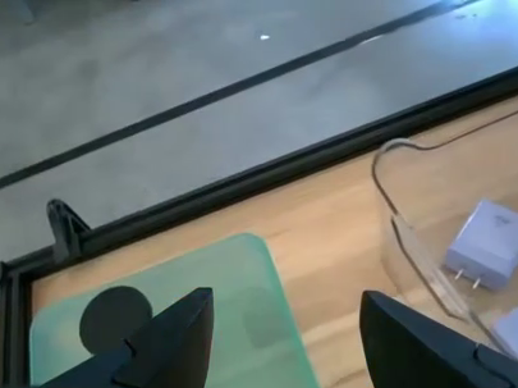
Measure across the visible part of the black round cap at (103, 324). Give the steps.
Physical span: about 4.5 cm
Edge pixels: (82, 343), (140, 292)
Span in the image = sqrt((140 - 82)^2 + (343 - 292)^2) = 77 px
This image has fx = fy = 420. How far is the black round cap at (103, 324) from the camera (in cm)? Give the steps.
Depth = focal length * physical span / span in the image = 420 * 4.5 / 77 = 24.5 cm
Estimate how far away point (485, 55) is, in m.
1.638
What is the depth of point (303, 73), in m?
1.790
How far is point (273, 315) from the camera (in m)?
0.343
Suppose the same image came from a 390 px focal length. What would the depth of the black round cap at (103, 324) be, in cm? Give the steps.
Depth = focal length * physical span / span in the image = 390 * 4.5 / 77 = 22.8 cm
